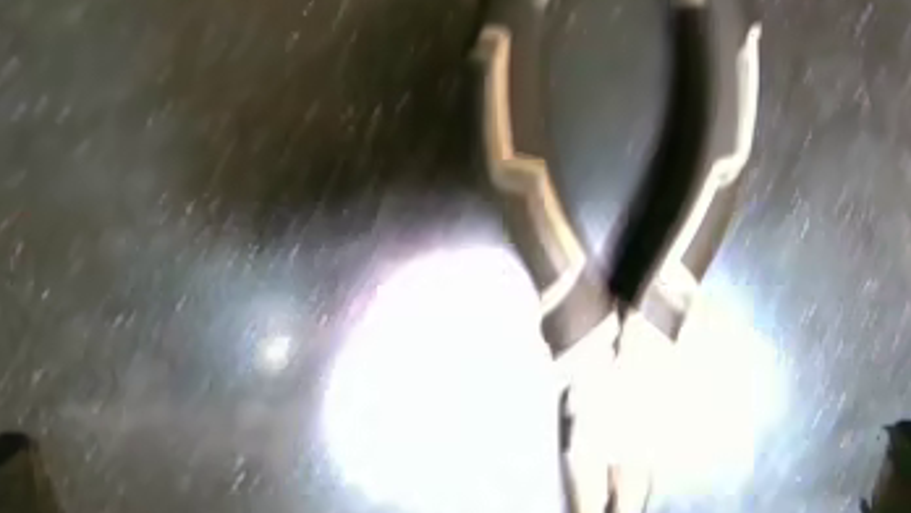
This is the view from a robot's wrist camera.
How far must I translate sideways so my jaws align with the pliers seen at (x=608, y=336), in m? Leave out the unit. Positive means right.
+0.032

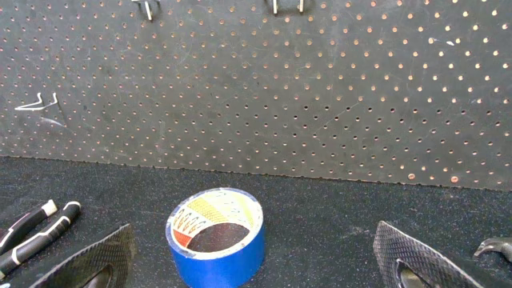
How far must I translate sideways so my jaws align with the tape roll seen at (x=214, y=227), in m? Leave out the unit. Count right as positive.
-0.050

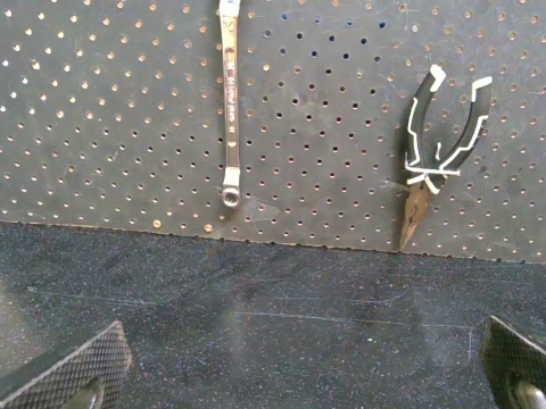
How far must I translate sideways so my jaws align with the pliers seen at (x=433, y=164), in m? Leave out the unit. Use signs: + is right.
+0.109

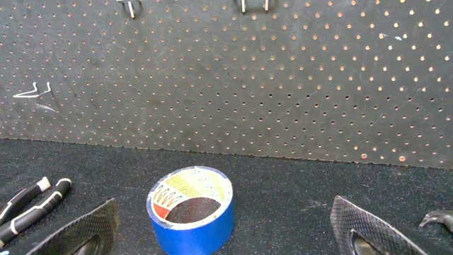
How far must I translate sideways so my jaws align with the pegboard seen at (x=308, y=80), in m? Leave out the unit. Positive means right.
+0.108

